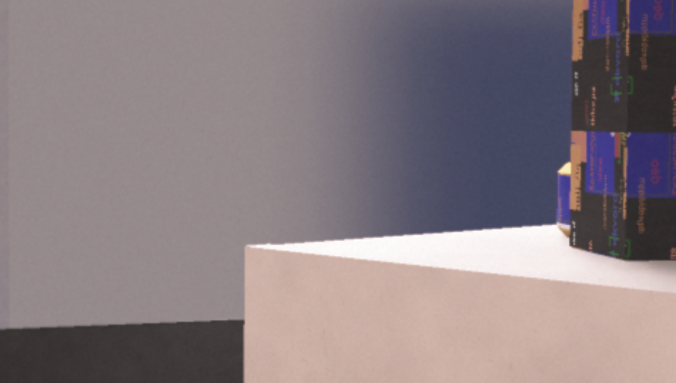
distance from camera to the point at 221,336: 95cm
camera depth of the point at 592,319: 51cm
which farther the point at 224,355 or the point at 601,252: the point at 224,355
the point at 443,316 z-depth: 56cm
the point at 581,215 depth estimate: 64cm
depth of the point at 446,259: 59cm
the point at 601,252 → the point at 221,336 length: 38cm
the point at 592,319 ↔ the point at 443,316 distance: 7cm
